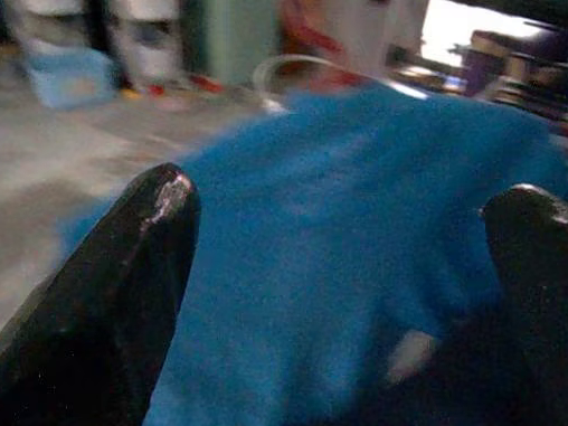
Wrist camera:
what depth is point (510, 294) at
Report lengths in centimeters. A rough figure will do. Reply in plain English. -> Its depth is about 9 centimetres.
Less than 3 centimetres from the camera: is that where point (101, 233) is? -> Nope
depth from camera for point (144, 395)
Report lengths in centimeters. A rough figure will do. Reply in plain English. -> I'd estimate 7 centimetres.
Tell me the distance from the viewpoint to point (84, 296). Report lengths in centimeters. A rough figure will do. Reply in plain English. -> The camera is 6 centimetres from point (84, 296).
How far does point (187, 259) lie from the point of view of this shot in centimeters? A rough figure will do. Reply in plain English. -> The camera is 9 centimetres from point (187, 259).
